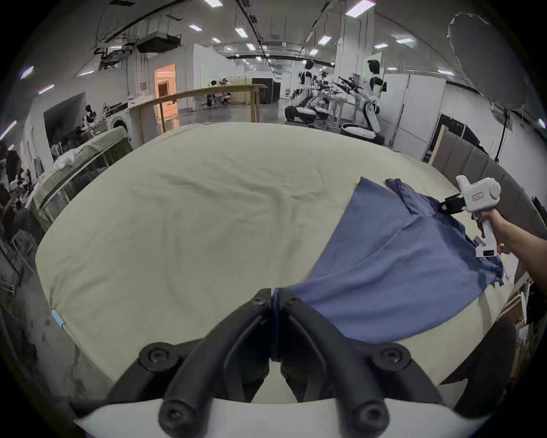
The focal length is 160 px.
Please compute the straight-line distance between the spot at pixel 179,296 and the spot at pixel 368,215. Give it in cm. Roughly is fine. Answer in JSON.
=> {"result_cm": 32}
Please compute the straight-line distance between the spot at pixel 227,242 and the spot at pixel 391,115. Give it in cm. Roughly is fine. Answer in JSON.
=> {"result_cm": 407}
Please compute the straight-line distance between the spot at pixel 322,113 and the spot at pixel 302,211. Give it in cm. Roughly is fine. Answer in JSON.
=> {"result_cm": 485}
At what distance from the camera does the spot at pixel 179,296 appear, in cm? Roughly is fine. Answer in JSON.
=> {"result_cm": 16}
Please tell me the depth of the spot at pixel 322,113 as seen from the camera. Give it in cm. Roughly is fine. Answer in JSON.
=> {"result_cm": 386}
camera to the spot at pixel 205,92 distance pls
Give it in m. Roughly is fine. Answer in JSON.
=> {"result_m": 1.27}
